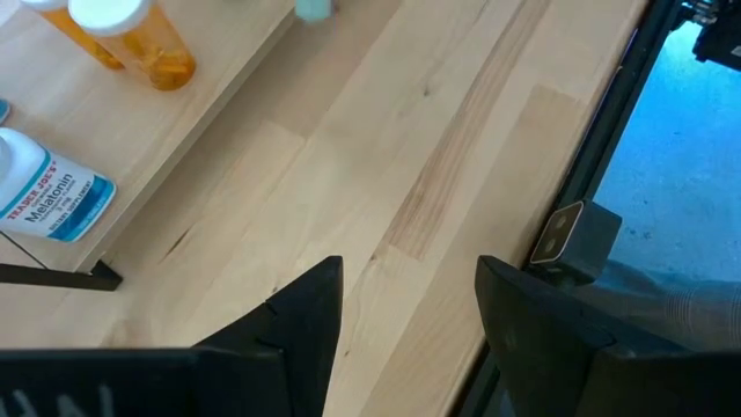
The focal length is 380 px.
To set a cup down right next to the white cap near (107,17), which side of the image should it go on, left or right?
left
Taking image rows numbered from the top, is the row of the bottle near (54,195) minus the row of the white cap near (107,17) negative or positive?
positive
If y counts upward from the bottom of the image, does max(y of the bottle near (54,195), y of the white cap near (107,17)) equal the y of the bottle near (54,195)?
no
